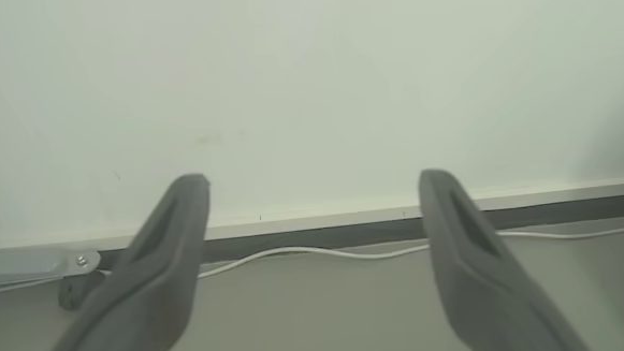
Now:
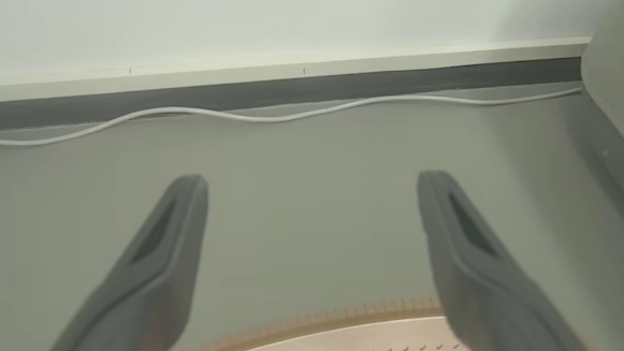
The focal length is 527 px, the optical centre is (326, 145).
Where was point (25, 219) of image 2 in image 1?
[177, 346]
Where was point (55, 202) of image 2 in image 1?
[201, 331]
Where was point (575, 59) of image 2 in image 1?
out of view
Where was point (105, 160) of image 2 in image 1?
[240, 294]
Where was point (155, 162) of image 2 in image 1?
[281, 296]
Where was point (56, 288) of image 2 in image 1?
out of view
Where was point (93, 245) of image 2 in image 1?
out of view
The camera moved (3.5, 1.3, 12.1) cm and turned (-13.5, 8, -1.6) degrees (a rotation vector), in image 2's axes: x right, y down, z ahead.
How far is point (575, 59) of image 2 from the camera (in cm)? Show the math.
Match in image 1: out of view, so can't triangulate
Estimated depth: about 75.9 cm
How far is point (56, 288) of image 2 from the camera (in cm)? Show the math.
Match in image 1: out of view, so can't triangulate
Estimated depth: about 51.5 cm
